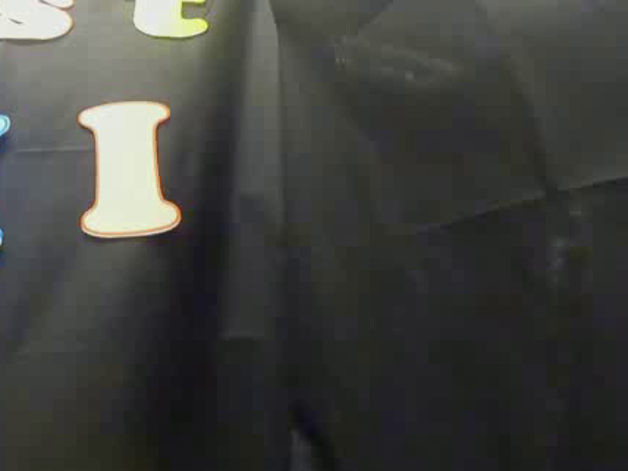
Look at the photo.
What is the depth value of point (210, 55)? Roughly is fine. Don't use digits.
ninety centimetres
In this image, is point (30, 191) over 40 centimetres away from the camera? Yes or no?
yes
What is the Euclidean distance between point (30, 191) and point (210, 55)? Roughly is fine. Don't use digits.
forty-nine centimetres
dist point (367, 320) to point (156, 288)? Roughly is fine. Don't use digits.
thirty-three centimetres
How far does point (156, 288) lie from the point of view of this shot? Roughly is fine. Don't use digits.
seventy-one centimetres
